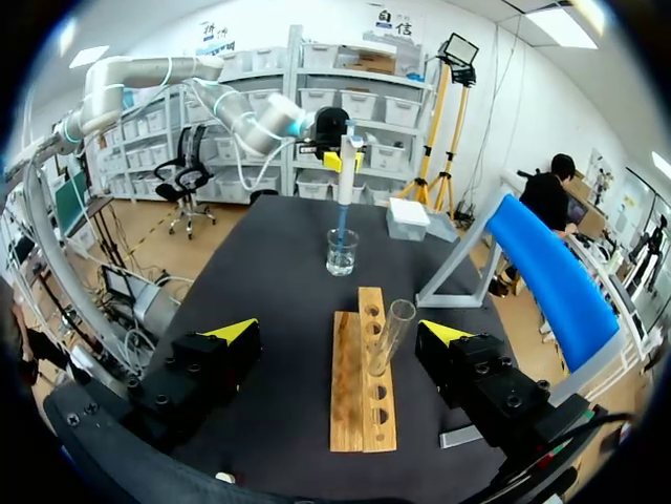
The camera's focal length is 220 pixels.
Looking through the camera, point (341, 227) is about 42.9 centimeters away.
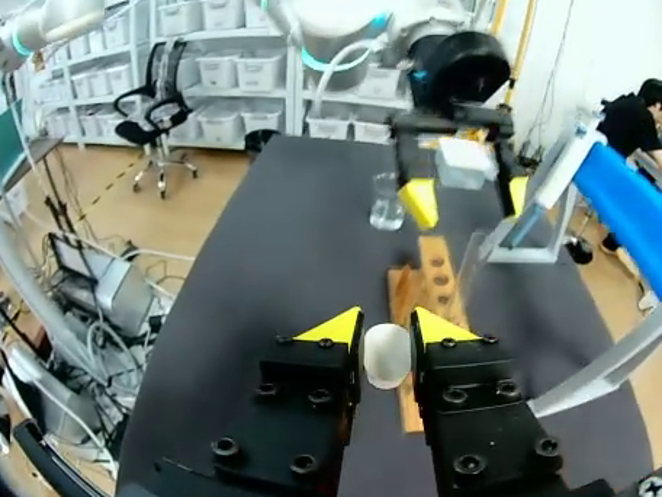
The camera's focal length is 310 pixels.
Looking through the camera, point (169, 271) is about 142.0 centimeters away.
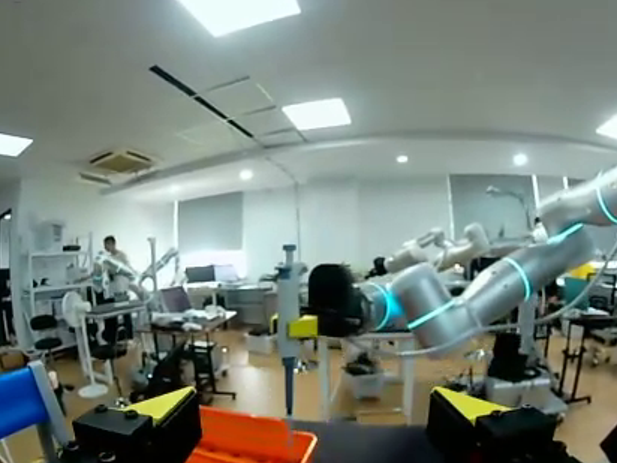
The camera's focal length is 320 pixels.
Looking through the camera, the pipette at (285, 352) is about 38.4 centimeters away.
